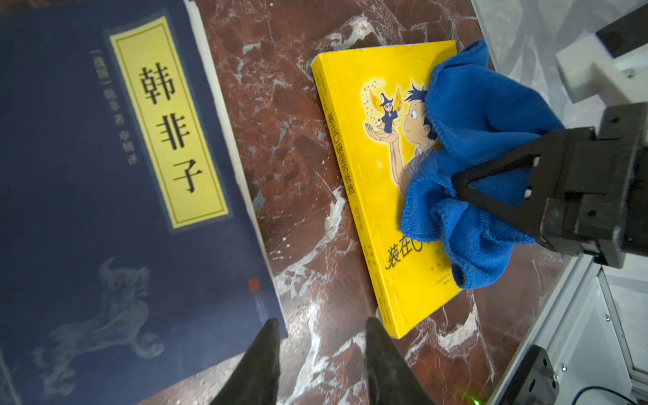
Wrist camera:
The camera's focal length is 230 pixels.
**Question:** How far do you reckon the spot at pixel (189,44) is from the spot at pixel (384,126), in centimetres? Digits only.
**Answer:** 14.7

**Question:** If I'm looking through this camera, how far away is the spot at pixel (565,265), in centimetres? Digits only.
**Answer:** 34.2

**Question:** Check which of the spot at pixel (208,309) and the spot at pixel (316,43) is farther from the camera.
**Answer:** spot at pixel (316,43)

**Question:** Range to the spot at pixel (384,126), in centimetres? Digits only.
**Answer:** 18.8

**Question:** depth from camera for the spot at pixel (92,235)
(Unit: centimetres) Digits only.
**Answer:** 11.9

